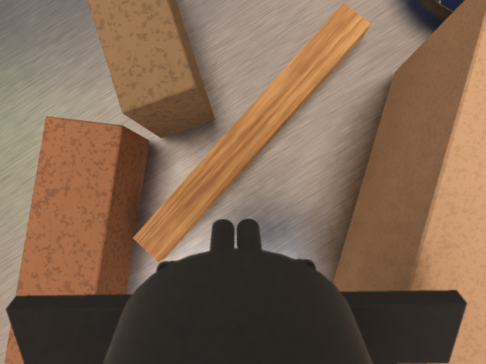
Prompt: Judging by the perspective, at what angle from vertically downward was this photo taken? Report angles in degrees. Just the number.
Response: 5

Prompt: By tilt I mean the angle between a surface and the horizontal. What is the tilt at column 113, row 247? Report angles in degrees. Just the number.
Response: 90

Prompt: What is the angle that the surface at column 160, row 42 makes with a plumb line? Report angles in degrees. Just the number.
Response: 90

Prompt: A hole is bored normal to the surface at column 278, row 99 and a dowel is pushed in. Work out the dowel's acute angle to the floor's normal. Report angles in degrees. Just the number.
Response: 0

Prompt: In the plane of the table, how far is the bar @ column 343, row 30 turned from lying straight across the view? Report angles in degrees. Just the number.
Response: 48

